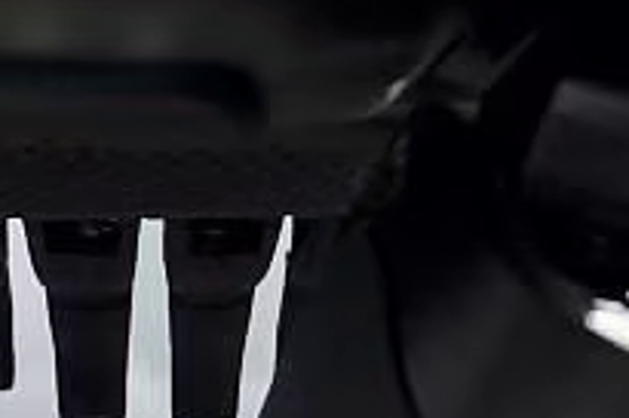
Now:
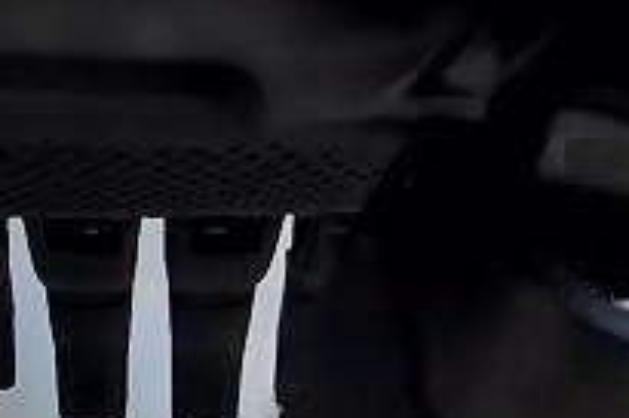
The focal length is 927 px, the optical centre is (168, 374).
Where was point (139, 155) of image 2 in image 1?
on the gripper
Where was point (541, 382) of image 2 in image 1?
on the gripper
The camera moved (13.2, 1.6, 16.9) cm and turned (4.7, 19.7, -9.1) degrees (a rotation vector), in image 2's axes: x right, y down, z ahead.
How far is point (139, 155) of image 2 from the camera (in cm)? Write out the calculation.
In image 1: it moves with the camera, so can't triangulate
Estimated depth: about 6.9 cm
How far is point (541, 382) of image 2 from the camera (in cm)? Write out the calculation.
In image 1: it moves with the camera, so can't triangulate
Estimated depth: about 5.3 cm
